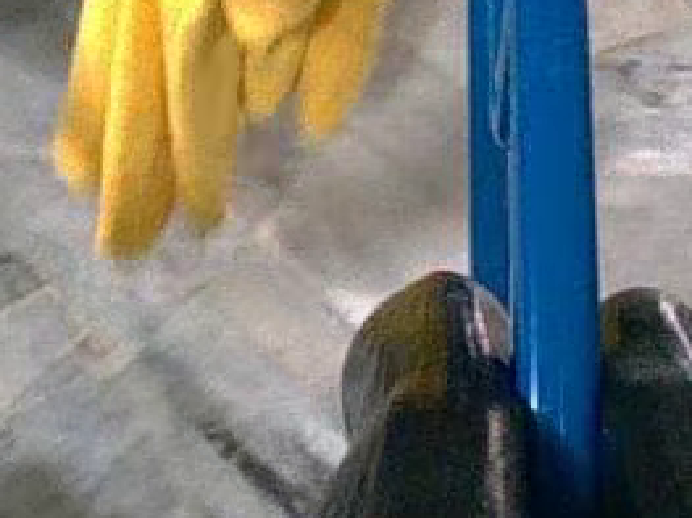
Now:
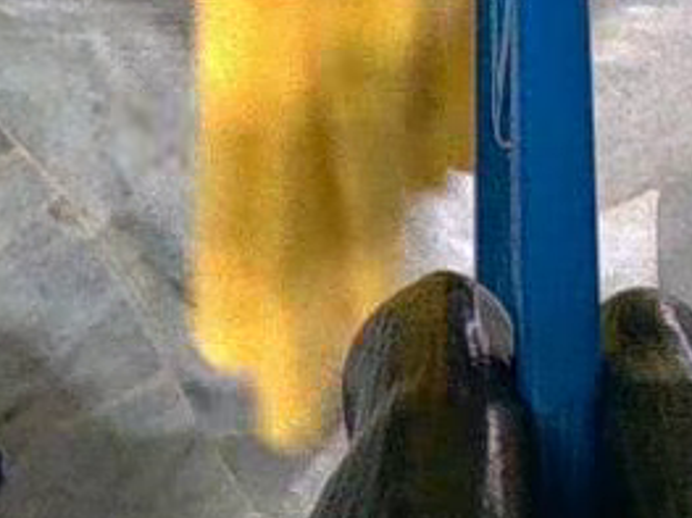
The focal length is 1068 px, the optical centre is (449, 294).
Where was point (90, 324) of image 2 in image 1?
[114, 459]
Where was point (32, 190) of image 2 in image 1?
[60, 327]
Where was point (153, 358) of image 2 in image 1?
[175, 492]
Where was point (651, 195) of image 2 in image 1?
hidden
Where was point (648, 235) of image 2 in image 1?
hidden
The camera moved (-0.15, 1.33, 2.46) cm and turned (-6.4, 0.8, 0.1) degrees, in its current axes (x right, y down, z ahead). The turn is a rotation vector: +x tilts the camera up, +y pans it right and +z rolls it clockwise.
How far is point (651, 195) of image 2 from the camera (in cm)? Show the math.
In image 1: hidden, so can't triangulate
Estimated depth ≈ 88.1 cm
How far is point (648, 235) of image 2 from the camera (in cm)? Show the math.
In image 1: hidden, so can't triangulate
Estimated depth ≈ 86.8 cm
